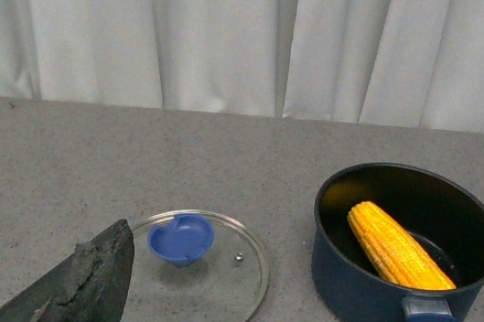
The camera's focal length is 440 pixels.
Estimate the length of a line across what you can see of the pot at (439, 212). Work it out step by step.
True span ≈ 14.3 cm
Edge pixels: (317, 289), (481, 287)
Span in the image = √((481 - 317)² + (289 - 287)²) = 164 px
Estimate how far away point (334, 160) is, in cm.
63.2
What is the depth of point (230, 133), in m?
0.67
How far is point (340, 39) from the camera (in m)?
0.64
